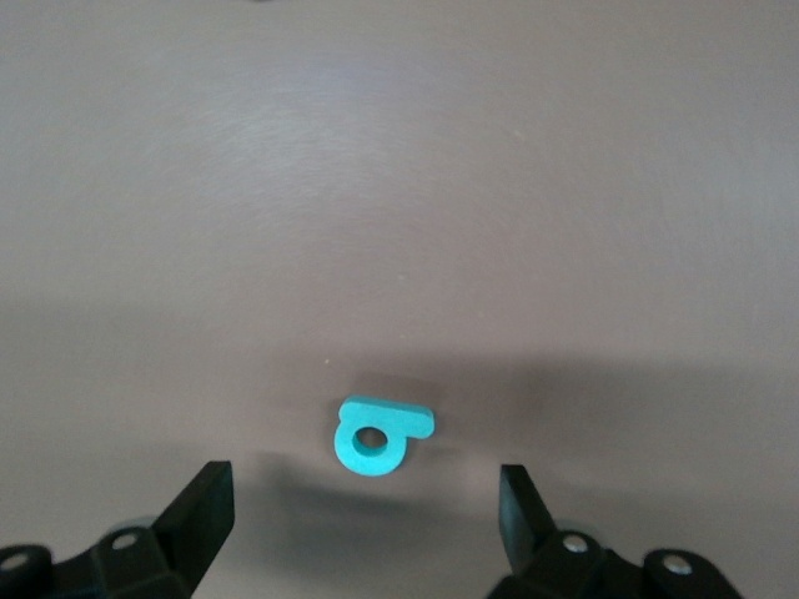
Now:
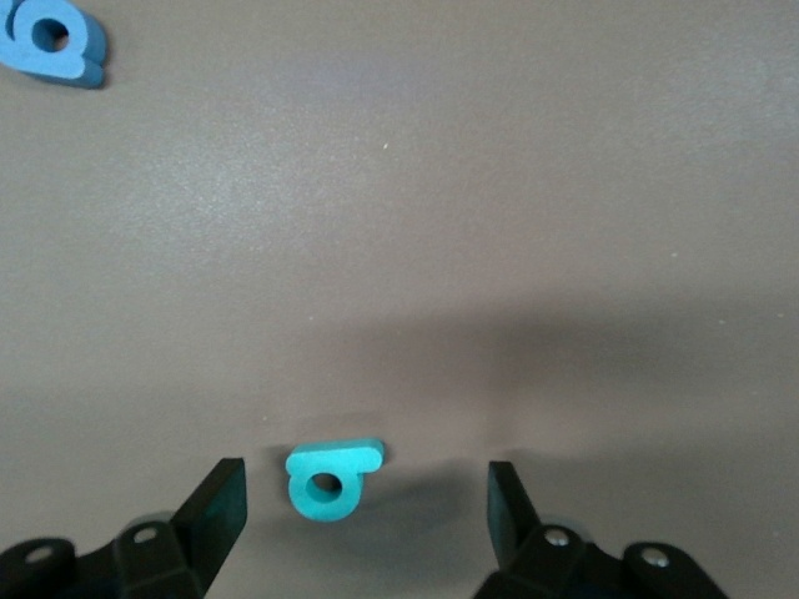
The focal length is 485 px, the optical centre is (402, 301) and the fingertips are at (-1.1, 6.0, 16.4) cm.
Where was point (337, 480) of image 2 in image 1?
[385, 437]
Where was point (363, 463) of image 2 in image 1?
[415, 428]
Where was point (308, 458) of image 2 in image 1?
[363, 410]
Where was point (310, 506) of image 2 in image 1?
[351, 455]
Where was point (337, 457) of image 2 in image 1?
[391, 416]
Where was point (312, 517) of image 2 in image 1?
[351, 467]
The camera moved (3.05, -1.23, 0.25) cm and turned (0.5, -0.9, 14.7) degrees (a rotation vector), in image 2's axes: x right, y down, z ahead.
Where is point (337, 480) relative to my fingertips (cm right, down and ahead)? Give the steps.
In image 1: (385, 437)
Lens distortion: small
With the camera's turn undone = (385, 437) rotated by (-0.5, 0.9, -14.7) degrees = (428, 440)
Parallax in x = 428 − 337 = 91 px
Pixels from centre = 428 − 402 = 26 px
Depth = (focal length × move right − pixels from centre × move ahead) / parallax = (485 × 3.05 − 26 × 0.25) / 91 = (1479.25 − 6.5) / 91 = 1472.75 / 91 = 16.2 cm
Right of the camera = (x − centre x) × depth / focal length = (337 − 402) × 16.2 / 485 = -2.2 cm
Down from the camera = (y − centre y) × depth / focal length = (480 − 301) × 16.2 / 485 = 6.0 cm
Offset = (right, down, depth) − fingertips = (-2.2, 6.0, 16.2) − (-1.1, 6.0, 16.4) = (-1.1, 0.0, -0.2) cm
Between the fingers? yes
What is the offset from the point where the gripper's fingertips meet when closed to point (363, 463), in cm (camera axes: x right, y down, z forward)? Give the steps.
In image 1: (415, 428)
Lens distortion: small
With the camera's turn undone = (415, 428) rotated by (-0.5, 0.9, -14.7) degrees = (455, 424)
Parallax in x = 455 − 363 = 92 px
Pixels from centre = 455 − 402 = 53 px
Depth = (focal length × move right − pixels from centre × move ahead) / parallax = (485 × 3.05 − 53 × 0.25) / 92 = (1479.25 − 13.25) / 92 = 1466 / 92 = 15.9 cm
Right of the camera = (x − centre x) × depth / focal length = (363 − 402) × 15.9 / 485 = -1.3 cm
Down from the camera = (y − centre y) × depth / focal length = (463 − 301) × 15.9 / 485 = 5.3 cm
Offset = (right, down, depth) − fingertips = (-1.3, 5.3, 15.9) − (-1.1, 6.0, 16.4) = (-0.2, -0.7, -0.5) cm
Between the fingers? yes
